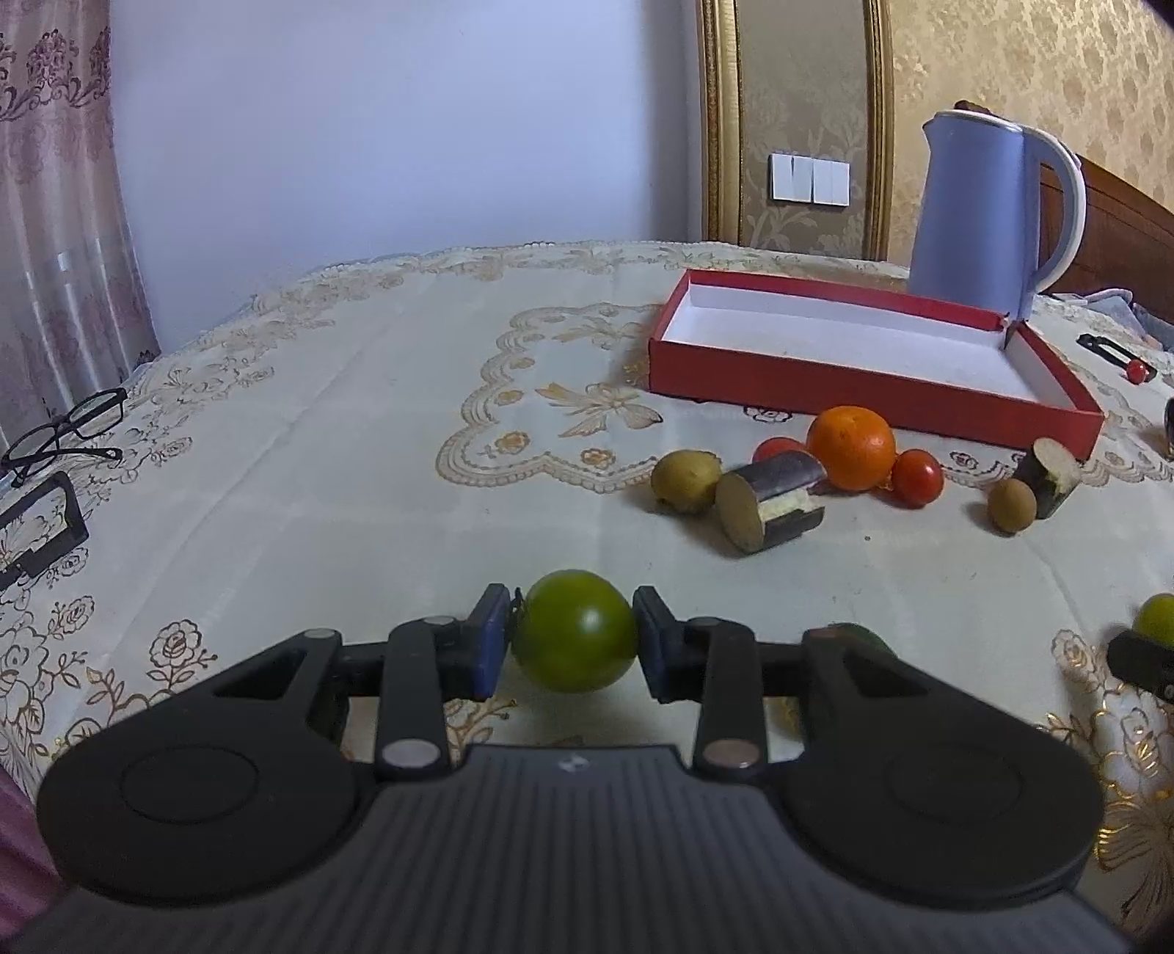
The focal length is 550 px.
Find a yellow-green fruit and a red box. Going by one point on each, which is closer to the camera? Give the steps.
Yellow-green fruit: at (682, 475), depth ≈ 21.8 cm
Red box: at (980, 365), depth ≈ 35.3 cm
Depths: 21.8 < 35.3
Closer to the camera: yellow-green fruit
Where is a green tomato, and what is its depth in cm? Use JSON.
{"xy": [577, 624], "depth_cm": 12.7}
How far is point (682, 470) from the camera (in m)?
0.22
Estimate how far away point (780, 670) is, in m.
0.09
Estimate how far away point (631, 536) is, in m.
0.22
